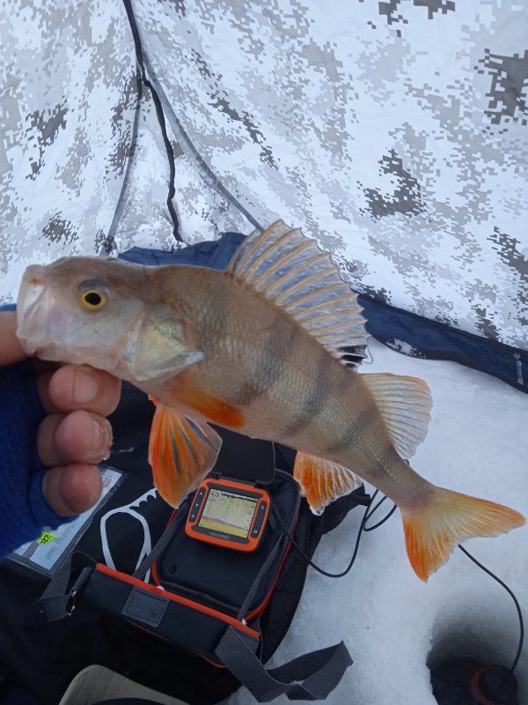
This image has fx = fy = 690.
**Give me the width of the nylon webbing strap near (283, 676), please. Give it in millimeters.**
roughly 34 millimeters

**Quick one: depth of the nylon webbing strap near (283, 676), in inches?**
roughly 32.0 inches

